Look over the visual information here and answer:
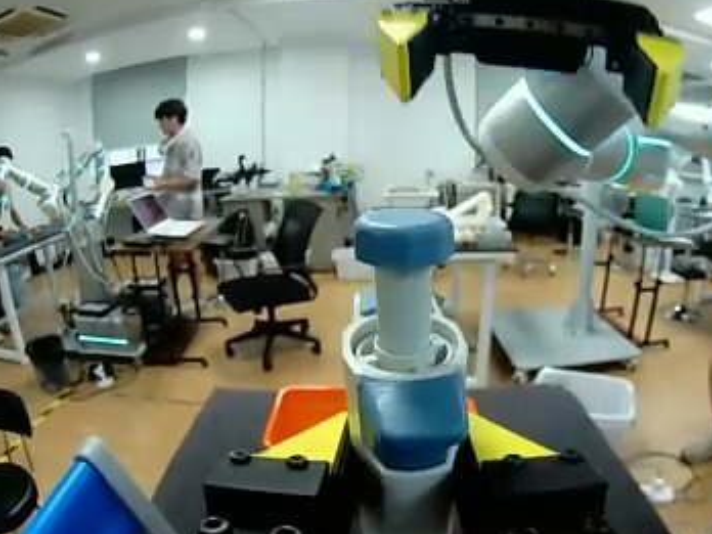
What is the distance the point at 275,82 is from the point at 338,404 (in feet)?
17.069

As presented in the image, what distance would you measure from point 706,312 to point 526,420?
3303 mm

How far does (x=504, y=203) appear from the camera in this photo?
15.371 feet

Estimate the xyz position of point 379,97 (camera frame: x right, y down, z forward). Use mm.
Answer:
(256, -2044, 4957)

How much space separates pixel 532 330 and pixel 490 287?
810 millimetres

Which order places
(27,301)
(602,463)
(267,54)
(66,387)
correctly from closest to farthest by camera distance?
(602,463) → (66,387) → (27,301) → (267,54)

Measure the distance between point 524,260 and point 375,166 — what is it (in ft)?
6.967

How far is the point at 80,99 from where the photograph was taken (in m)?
5.057

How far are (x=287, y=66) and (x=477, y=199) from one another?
3.514 metres

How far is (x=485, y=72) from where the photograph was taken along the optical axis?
489.0 cm

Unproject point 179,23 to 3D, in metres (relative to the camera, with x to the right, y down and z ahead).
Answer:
(-1.806, -2.353, 3.539)

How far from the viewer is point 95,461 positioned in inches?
9.10

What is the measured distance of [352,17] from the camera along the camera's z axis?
3.892 meters

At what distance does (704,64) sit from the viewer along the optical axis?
3.876m

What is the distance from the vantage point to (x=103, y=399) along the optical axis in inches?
79.30

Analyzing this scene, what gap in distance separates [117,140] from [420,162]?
4.216 m

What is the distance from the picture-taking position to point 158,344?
8.390 feet

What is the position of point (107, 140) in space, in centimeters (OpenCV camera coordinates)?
(-360.5, -175.8, 530.9)

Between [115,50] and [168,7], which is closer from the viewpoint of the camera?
[168,7]

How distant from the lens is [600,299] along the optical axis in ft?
10.230

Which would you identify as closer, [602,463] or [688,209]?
[602,463]

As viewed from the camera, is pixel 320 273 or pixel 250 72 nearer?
pixel 320 273

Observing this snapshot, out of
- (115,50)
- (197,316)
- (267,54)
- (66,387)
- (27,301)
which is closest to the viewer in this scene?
(66,387)
